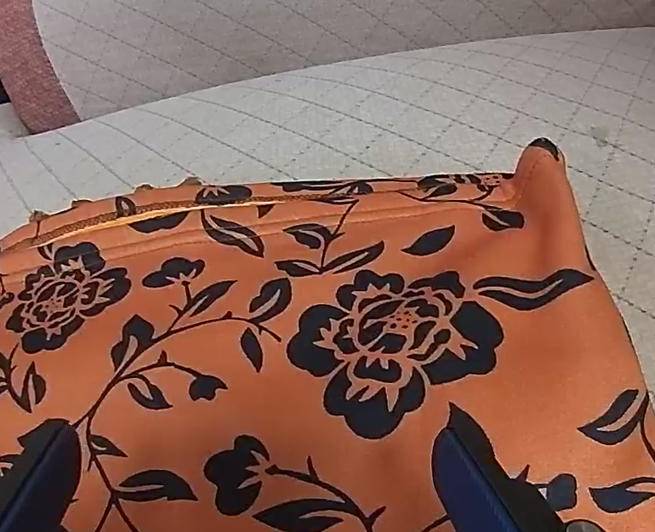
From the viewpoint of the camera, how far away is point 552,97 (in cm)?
32.6

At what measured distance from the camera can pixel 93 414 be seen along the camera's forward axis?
19.1 centimetres

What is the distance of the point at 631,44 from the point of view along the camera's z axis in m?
0.364

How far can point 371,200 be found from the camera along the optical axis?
0.828 feet

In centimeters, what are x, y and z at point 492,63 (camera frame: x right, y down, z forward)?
(13.2, -15.4, 37.2)

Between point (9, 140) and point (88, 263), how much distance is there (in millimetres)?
311

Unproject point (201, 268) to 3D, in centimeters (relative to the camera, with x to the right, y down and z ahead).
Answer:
(-5.8, 0.1, 23.8)

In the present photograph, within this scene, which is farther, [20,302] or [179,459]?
[20,302]

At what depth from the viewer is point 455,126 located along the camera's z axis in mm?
320

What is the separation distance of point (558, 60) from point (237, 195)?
10.79 inches

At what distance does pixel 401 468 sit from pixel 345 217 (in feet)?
0.417

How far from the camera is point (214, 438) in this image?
174mm

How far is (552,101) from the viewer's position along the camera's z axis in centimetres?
32.2

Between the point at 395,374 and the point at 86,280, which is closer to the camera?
the point at 395,374

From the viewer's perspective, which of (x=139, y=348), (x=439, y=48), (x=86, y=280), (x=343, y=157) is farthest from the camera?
(x=439, y=48)

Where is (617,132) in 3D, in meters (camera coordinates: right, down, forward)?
(0.187, -0.083, 0.290)

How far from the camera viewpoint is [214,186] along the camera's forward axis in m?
0.278

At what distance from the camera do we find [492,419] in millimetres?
153

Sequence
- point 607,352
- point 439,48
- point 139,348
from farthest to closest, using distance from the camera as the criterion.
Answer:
1. point 439,48
2. point 139,348
3. point 607,352

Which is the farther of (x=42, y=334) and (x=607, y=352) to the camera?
(x=42, y=334)

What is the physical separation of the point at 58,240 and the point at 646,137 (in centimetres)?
36.2

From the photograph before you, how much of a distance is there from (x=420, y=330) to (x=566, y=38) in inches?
13.50
